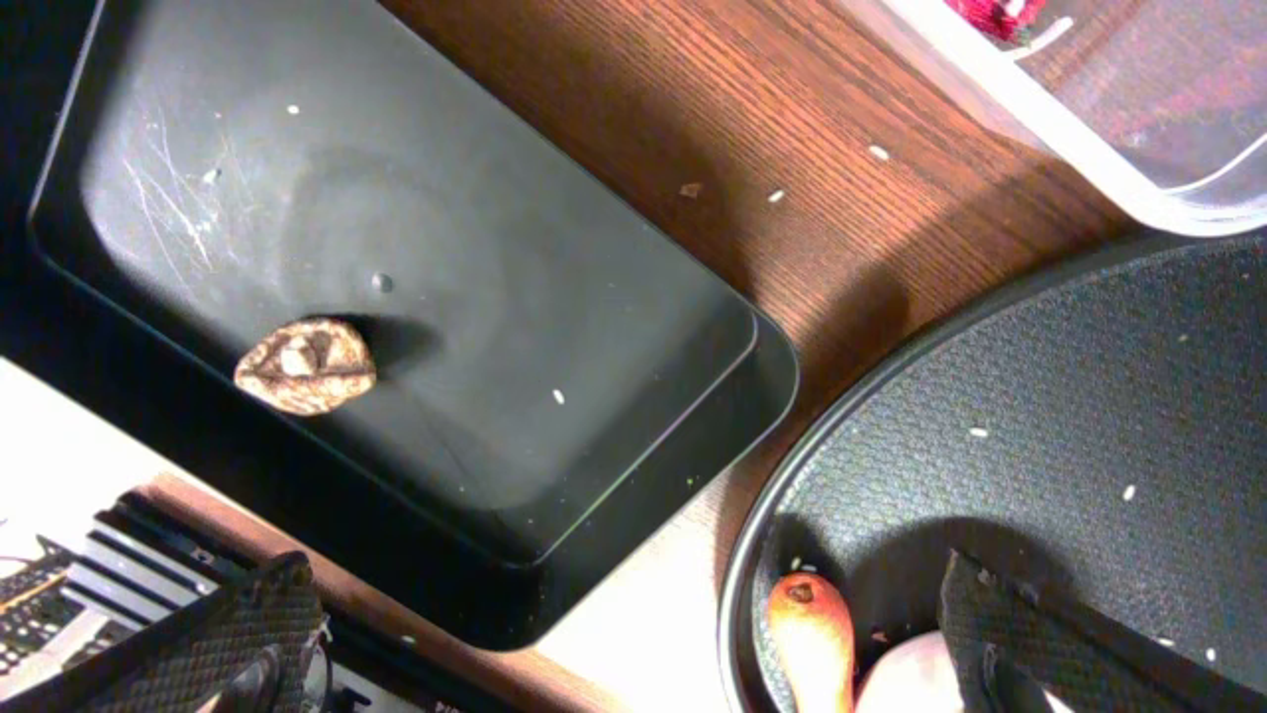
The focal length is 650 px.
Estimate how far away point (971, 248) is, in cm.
22.2
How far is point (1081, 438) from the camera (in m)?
0.244
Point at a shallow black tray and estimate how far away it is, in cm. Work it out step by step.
Position in the image: (288, 159)
Edges: (67, 101), (690, 494)
Apparent size = sqrt((690 - 67)**2 + (494 - 101)**2) = 737 px
Actual size ~ 26.2 cm
Distance from the camera = focal length * actual size / apparent size = 650 * 26.2 / 737 = 23.1 cm
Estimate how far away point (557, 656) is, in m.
0.324
